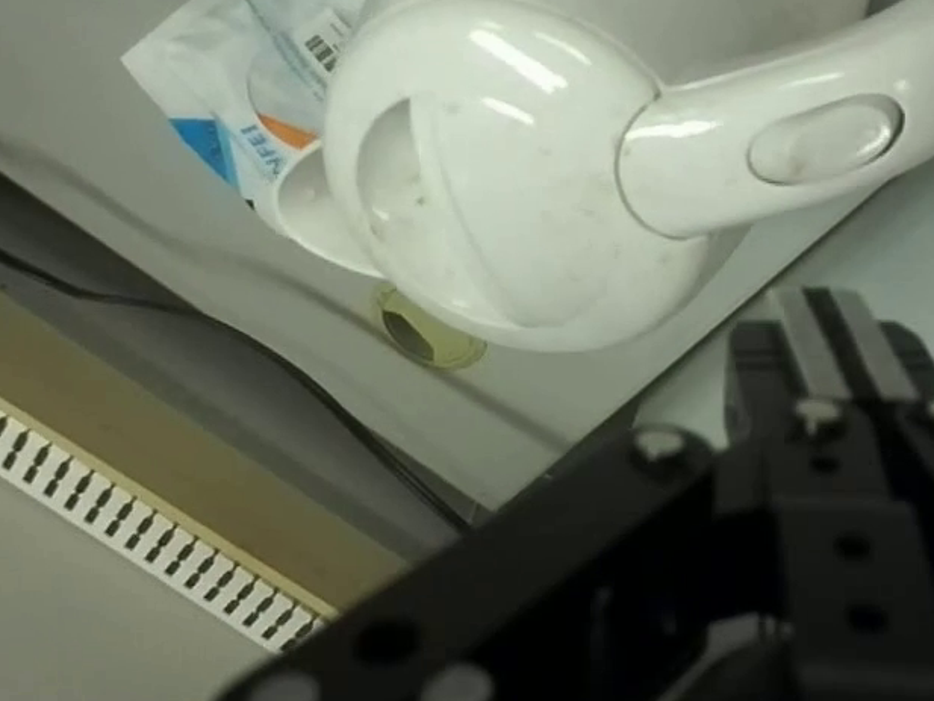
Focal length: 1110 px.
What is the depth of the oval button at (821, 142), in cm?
24.8
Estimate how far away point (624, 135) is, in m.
0.262
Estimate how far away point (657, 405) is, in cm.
62.9
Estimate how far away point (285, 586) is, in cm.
59.1
